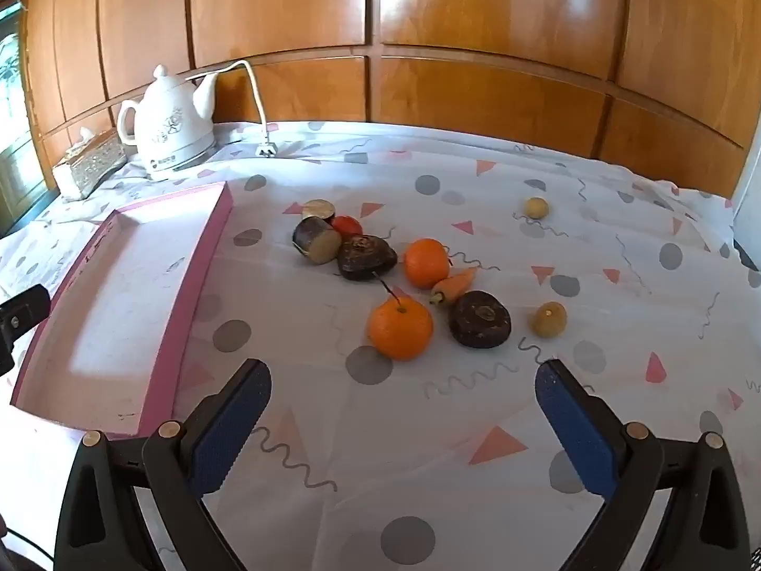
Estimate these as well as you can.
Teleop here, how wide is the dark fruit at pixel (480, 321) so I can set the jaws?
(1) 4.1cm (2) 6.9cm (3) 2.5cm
(1)
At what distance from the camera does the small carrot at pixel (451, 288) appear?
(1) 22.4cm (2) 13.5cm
(1)
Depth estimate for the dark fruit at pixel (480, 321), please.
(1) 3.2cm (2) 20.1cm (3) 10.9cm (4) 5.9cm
(2)
